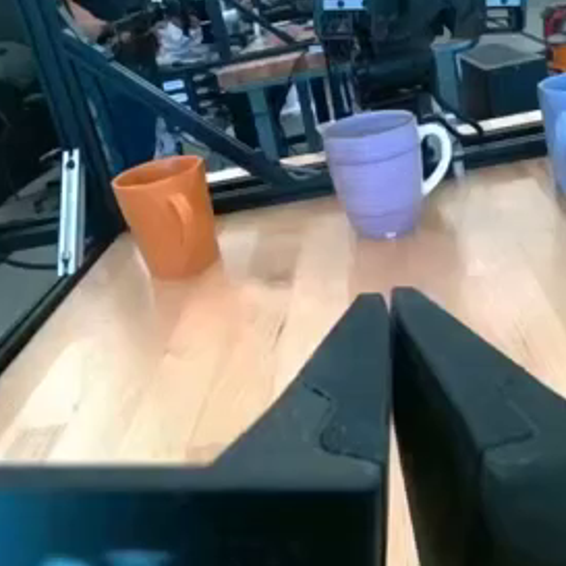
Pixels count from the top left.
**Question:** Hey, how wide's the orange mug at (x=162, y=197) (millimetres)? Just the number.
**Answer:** 77

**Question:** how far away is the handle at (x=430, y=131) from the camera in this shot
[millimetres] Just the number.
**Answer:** 623

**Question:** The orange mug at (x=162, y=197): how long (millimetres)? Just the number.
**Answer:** 116

